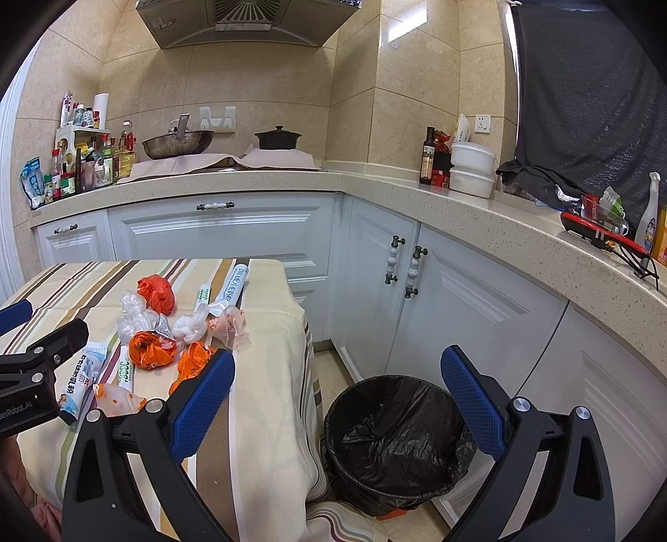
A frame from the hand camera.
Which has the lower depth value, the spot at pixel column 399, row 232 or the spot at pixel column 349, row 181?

the spot at pixel column 399, row 232

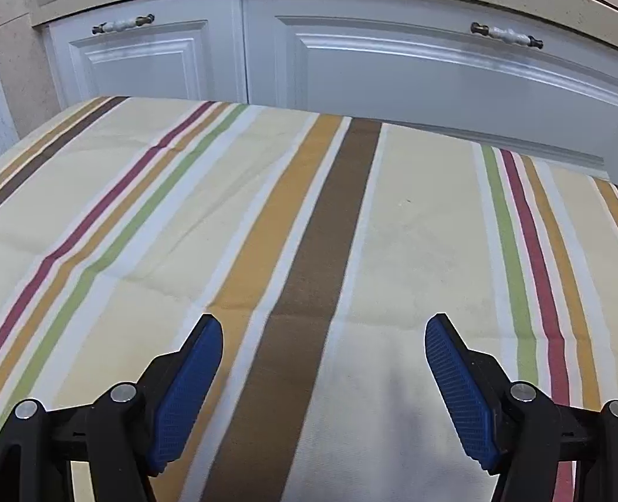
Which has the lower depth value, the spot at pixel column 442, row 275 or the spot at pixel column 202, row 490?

the spot at pixel column 202, row 490

